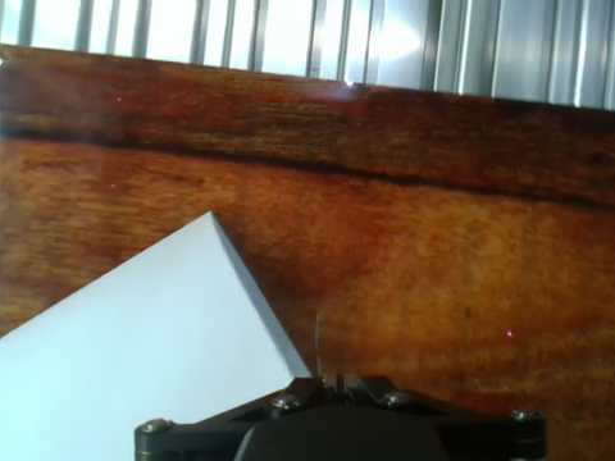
Camera-to-spot at pixel (71, 133) range? Use a full sentence.
=> The camera is separated from the spot at pixel (71, 133) by 41.0 centimetres.
The spot at pixel (194, 211) vs the spot at pixel (249, 366): is the first one nearer the camera? True or false?
=> False.
Distance of the spot at pixel (532, 386) from the lens? Use a full sentence.
=> In this image, the depth of the spot at pixel (532, 386) is roughly 38.4 centimetres.
Which one is closer to the lens, the spot at pixel (58, 187) or the spot at pixel (209, 378), in this image? Use a full sentence.
=> Between the spot at pixel (209, 378) and the spot at pixel (58, 187), the nearer to the camera turns out to be the spot at pixel (209, 378).
Need depth of the spot at pixel (434, 126) from the camera. Use a full sentence.
=> By my estimate, the spot at pixel (434, 126) is 39.1 centimetres from the camera.
